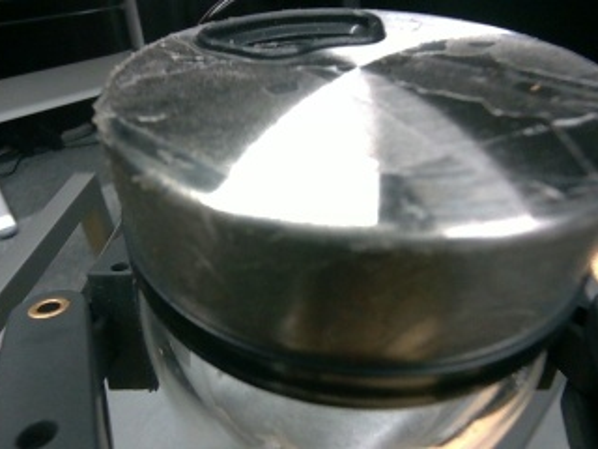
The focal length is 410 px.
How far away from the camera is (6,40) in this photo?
1.862 m

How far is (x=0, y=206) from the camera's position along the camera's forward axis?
1705mm

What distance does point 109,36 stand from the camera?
213.9cm

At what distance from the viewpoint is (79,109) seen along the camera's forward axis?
227.9 cm

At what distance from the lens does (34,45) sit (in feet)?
6.376

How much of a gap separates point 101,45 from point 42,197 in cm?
90.2

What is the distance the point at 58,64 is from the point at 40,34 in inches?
6.11

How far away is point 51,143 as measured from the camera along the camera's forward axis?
2.196m

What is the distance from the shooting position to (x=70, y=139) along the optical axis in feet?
7.474

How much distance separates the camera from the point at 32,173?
2017 mm

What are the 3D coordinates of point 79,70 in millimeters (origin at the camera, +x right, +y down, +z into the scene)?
(-1145, -804, 2052)

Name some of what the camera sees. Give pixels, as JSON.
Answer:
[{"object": "metal-lidded glass jar", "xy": [369, 188]}]

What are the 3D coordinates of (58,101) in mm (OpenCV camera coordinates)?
(-1224, -624, 2001)
